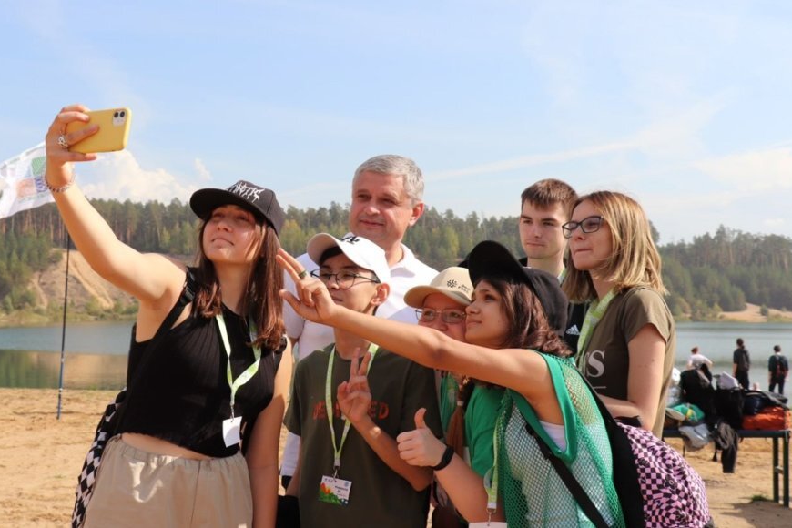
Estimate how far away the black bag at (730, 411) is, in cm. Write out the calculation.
Edge pixels: (737, 388), (737, 430)
True span ≈ 38.3 cm
Apparent span = 430 - 388 = 42 px
Focal length ≈ 900 px
Distance = focal length × true span / apparent span = 900 × 38.3 / 42 = 820.7 cm
